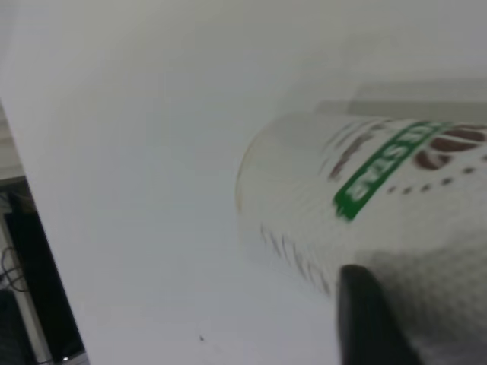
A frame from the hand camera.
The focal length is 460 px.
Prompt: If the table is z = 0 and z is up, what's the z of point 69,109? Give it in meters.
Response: 0.000

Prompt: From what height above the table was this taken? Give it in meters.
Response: 0.187

